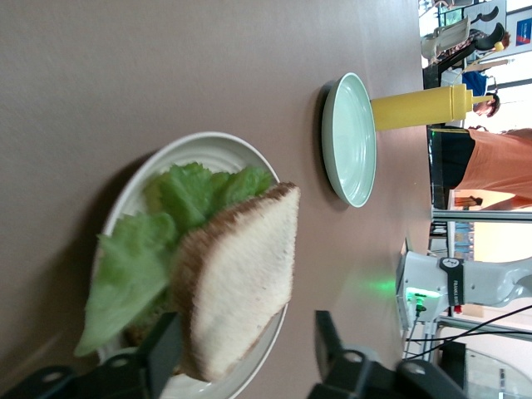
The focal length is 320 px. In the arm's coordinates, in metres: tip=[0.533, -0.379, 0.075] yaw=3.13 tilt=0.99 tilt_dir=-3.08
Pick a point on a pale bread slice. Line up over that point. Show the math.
Pale bread slice: pixel (245, 275)
Going straight down, the gripper lands at: (210, 314)
Offset right in the picture ≈ 0.031 m
Offset up in the picture ≈ 0.015 m
Picture right, in the arm's axes = (cos(yaw), sin(yaw)) = (cos(3.13), sin(3.13)) = (-1.000, 0.012)
Picture up, in the arm's axes = (-sin(yaw), cos(yaw)) = (-0.012, -1.000)
Move = offset right × picture right + offset up × picture up = 0.031 × (-1.000, 0.012) + 0.015 × (-0.012, -1.000) = (-0.031, -0.015) m
Target = tip + move = (0.533, -0.379) + (-0.031, -0.015) = (0.502, -0.394) m
Length of the move = √((-0.031)² + (-0.015)²) = 0.034 m
Lined up before the move (within 0.02 m)? 0.034 ≥ 0.02, so no
